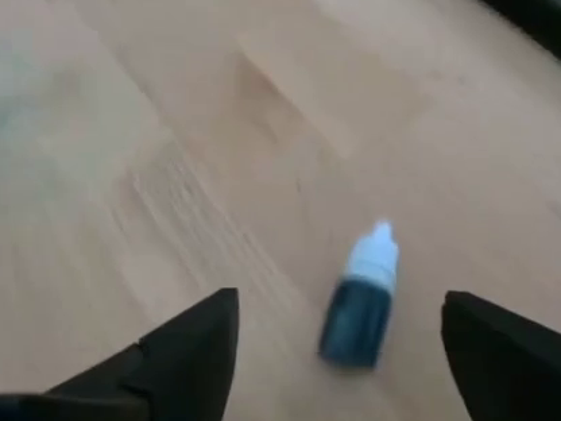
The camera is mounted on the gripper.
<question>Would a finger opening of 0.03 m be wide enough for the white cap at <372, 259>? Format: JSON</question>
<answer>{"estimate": true}</answer>
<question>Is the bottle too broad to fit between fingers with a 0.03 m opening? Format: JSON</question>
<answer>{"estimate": false}</answer>
